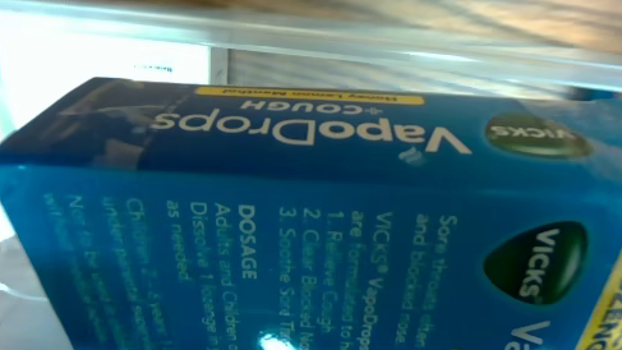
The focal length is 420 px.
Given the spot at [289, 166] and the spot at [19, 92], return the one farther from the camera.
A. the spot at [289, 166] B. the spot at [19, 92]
B
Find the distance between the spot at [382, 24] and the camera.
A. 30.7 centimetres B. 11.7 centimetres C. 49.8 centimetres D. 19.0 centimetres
D
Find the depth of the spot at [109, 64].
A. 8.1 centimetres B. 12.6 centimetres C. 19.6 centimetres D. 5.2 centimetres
C
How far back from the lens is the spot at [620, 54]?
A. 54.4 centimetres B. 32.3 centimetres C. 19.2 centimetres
C
